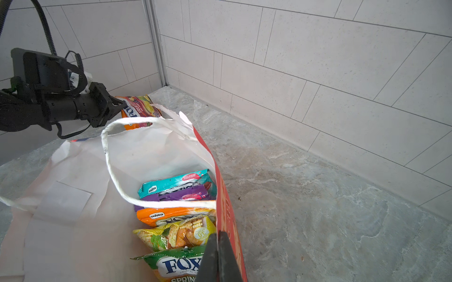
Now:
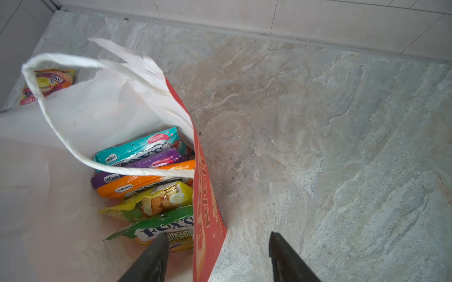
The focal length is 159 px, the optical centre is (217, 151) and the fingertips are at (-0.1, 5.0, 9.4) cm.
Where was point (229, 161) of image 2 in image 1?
[260, 234]
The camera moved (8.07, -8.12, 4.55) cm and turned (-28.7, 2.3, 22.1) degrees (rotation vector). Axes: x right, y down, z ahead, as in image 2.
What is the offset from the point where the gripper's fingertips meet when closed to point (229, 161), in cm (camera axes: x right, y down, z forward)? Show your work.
Same point in image 1: (260, 234)
Lens distortion: small
With the camera's turn undone = (260, 234) rotated by (28.7, -2.3, -22.1) degrees = (260, 131)
Parallax in x = 260 - 229 = 31 px
Pixels from centre = 260 - 217 = 43 px
Depth = (focal length * move right - pixels from centre * move ahead) / parallax = (159 * 8.07 - 43 * 4.55) / 31 = (1283.13 - 195.65) / 31 = 1087.48 / 31 = 35.1 cm
Right of the camera: about 2.5 cm
Down from the camera: about 2.1 cm
From the fingertips = (right, down, depth) - fingertips = (2.5, 2.1, 35.1) - (-0.1, 5.0, 9.4) = (2.6, -2.9, 25.7) cm
Between the fingers? no
